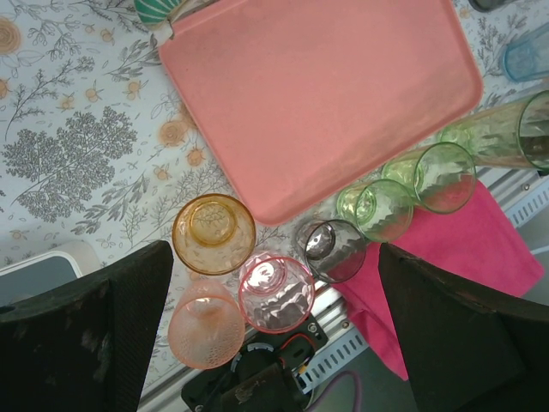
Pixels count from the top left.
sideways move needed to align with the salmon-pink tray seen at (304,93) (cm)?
right 3.7
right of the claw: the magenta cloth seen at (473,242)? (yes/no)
yes
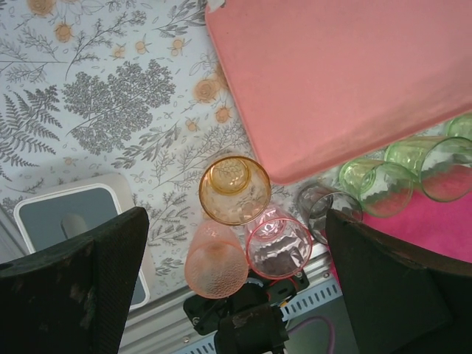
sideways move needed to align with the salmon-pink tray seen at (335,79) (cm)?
right 13.6
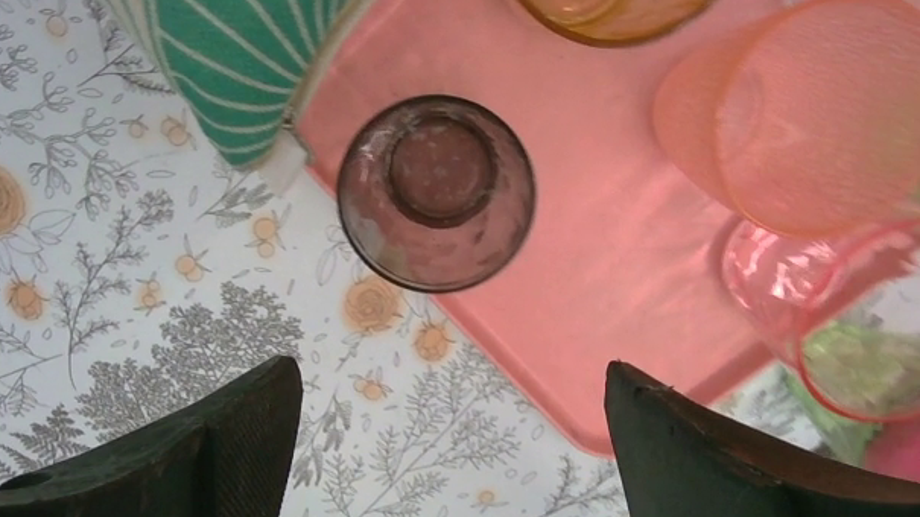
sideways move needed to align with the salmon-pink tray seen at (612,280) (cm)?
right 8.4
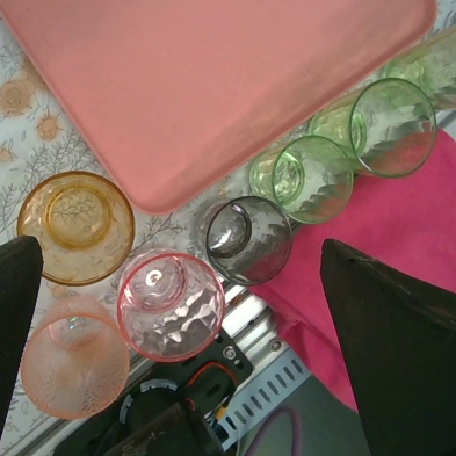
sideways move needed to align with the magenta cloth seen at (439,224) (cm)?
right 25.6
